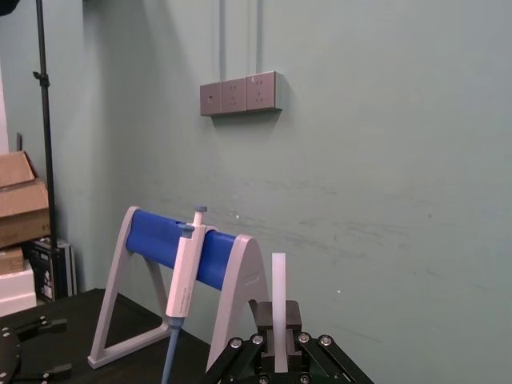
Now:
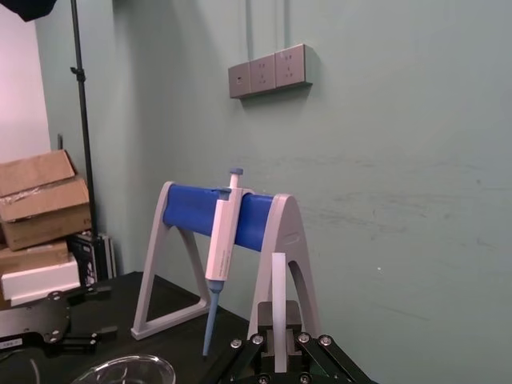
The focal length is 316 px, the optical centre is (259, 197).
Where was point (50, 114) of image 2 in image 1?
[9, 110]
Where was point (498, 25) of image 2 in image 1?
[449, 75]
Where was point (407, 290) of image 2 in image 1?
[364, 314]
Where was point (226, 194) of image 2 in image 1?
[189, 232]
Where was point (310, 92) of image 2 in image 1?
[279, 117]
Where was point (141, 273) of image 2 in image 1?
[102, 292]
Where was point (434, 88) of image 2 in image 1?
[394, 126]
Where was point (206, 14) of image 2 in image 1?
[179, 29]
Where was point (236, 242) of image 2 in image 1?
[198, 278]
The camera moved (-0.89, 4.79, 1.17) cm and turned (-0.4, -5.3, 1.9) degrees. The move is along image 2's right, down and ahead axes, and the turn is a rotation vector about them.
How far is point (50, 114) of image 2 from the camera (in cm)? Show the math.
Match in image 1: (9, 110)
Lens distortion: small
Corrected for the turn = (9, 110) rotated by (0.4, 5.3, -1.9) degrees = (50, 121)
Disparity in y = 121 − 114 = 7 px, too small to triangulate
Estimated depth ≈ 218.3 cm
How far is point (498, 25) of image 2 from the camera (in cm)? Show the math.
Match in image 1: (449, 75)
Lens distortion: small
Corrected for the turn = (449, 75) rotated by (0.4, 5.3, -1.9) degrees = (487, 58)
Disparity in y = 58 − 25 = 33 px
Pixels from centre = 58 − 197 = -139 px
Depth = (focal length × move down − pixels from centre × move ahead) / disparity = (316 × 4.79 − (-139) × 1.17) / 33 = (1513.64 − (-162.63)) / 33 = 1676.27 / 33 = 50.8 cm
